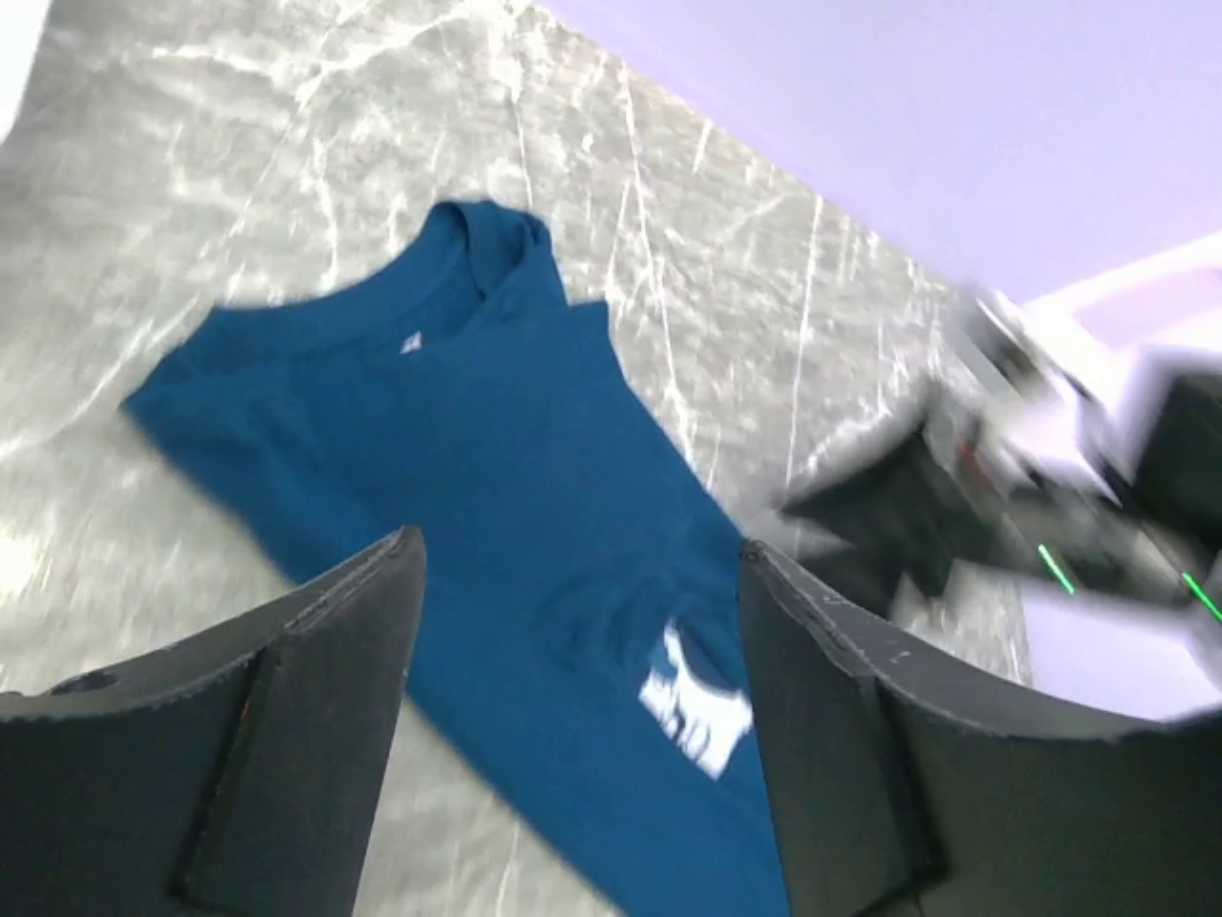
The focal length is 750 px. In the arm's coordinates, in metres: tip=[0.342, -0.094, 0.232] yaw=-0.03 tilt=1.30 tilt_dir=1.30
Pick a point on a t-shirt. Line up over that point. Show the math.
T-shirt: at (480, 440)
Where the gripper would land: (255, 633)
Gap right in the picture ~ 0.093 m
Gap up in the picture ~ 0.106 m
Picture right, in the arm's axes = (cos(yaw), sin(yaw)) = (cos(-0.03), sin(-0.03)) = (1.000, -0.030)
Picture up, in the arm's axes = (-sin(yaw), cos(yaw)) = (0.030, 1.000)
Move = gap right * picture right + gap up * picture up = 0.093 * (1.000, -0.030) + 0.106 * (0.030, 1.000) = (0.096, 0.103) m
Target = tip + move = (0.342, -0.094) + (0.096, 0.103) = (0.438, 0.009) m
Length of the move = sqrt(0.096**2 + 0.103**2) = 0.141 m
Lined up before moving (within 0.02 m)? 0.141 >= 0.02, so no
